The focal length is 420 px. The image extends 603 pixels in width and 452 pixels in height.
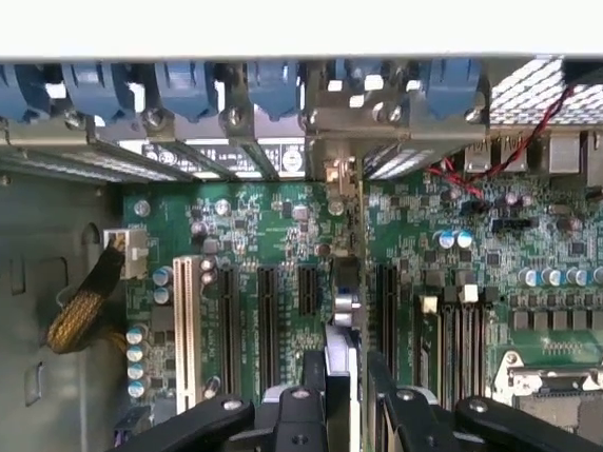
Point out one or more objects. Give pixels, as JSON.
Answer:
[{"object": "gpu", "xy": [341, 401]}]

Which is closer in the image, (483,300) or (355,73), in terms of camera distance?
(355,73)

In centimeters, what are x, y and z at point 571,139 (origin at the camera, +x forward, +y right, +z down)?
(18.5, 12.3, -3.9)

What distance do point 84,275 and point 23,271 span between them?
41mm

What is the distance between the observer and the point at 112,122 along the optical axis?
0.336 feet

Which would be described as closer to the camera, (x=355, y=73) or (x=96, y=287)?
(x=355, y=73)

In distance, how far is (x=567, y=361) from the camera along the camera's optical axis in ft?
0.705

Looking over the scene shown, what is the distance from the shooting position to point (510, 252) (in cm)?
21.5

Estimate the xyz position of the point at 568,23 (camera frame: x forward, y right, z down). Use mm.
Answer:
(64, 42, -32)

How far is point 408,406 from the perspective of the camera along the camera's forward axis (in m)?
0.098

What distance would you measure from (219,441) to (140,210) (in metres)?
0.151

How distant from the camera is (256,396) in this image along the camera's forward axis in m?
0.215

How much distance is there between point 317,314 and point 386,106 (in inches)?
5.32

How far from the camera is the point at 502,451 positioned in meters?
0.090

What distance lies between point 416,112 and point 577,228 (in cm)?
15.7

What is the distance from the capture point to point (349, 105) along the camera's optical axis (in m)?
0.107

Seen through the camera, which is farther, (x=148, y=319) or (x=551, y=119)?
(x=148, y=319)

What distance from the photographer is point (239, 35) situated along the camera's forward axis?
6.4cm
